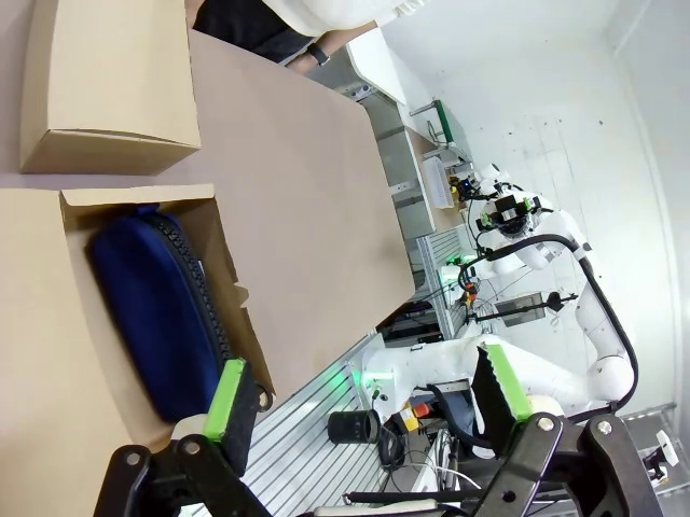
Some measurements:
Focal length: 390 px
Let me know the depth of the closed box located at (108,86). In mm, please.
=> 286 millimetres
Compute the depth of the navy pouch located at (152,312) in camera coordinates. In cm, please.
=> 34.0 centimetres
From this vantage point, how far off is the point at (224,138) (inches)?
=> 21.9 inches
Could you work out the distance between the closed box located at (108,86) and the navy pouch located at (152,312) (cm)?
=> 21.9 centimetres
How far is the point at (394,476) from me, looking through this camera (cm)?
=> 103.8 centimetres
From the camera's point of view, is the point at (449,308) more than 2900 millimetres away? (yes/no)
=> No
